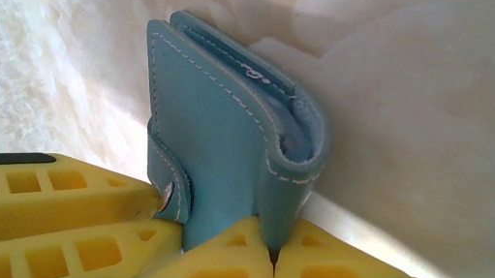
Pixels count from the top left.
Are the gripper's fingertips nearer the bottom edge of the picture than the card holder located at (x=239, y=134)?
Yes.
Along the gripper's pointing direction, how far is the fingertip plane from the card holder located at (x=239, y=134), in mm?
7 millimeters.
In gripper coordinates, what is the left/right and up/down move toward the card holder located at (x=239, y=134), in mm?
8 millimeters to the left; 27 millimeters up.
